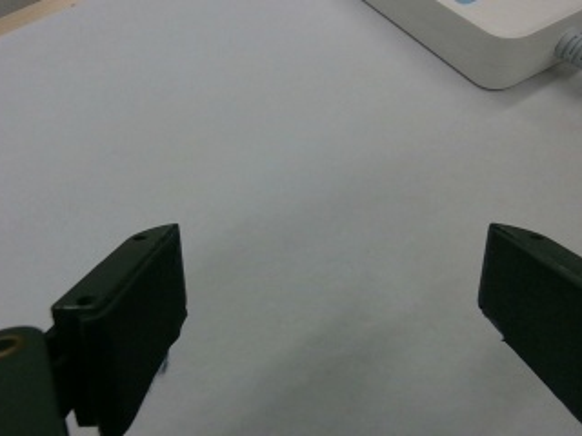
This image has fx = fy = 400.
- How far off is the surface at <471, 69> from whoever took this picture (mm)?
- 190 mm
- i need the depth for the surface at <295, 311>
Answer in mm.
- 144 mm
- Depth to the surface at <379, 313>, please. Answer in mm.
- 138 mm
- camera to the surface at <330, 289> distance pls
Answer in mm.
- 146 mm
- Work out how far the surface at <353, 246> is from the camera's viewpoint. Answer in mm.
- 155 mm
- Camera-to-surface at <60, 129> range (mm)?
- 228 mm
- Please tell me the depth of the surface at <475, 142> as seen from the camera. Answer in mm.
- 174 mm
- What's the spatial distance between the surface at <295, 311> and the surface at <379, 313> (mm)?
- 30 mm
